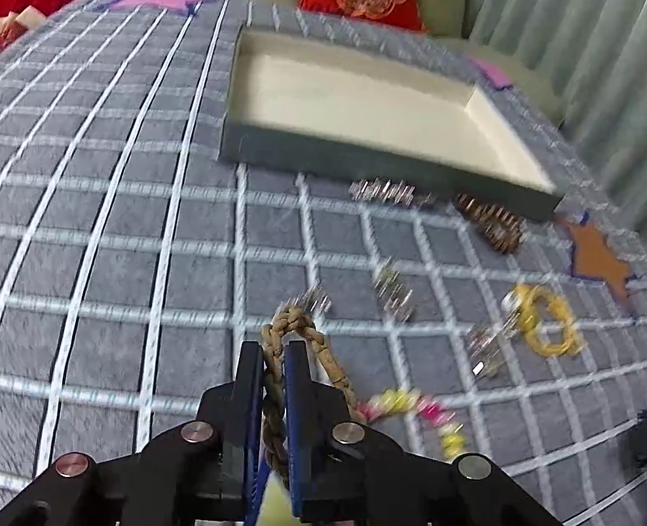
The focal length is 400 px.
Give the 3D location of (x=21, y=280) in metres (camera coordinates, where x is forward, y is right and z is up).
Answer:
(0.158, -0.147, -0.010)

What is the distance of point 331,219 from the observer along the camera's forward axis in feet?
0.82

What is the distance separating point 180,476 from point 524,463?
18.8cm

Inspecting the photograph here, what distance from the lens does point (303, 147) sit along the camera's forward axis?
0.25 meters

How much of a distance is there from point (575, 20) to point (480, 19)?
19.21 inches

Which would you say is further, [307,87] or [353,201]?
[307,87]

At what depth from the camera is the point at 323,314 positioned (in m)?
0.20

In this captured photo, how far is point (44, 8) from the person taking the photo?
2.366ft

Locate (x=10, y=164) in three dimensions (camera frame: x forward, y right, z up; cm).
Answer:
(19.9, -20.1, 6.4)

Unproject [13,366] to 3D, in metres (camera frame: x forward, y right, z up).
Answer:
(0.132, -0.131, -0.047)

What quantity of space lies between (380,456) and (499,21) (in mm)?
1597

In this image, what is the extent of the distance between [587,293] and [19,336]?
392 millimetres

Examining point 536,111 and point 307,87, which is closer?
point 307,87

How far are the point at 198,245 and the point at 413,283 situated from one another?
0.409ft

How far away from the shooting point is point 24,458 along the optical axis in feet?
0.36

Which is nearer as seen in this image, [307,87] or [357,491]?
[357,491]

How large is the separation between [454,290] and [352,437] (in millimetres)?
180

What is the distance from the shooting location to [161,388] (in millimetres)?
153

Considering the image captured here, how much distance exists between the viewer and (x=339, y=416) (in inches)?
3.56

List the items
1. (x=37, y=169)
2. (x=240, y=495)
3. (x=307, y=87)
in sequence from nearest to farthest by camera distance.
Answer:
(x=240, y=495), (x=37, y=169), (x=307, y=87)

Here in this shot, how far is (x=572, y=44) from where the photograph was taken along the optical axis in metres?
0.92

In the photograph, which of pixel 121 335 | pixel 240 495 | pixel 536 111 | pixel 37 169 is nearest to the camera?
pixel 240 495

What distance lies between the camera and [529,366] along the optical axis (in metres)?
0.22
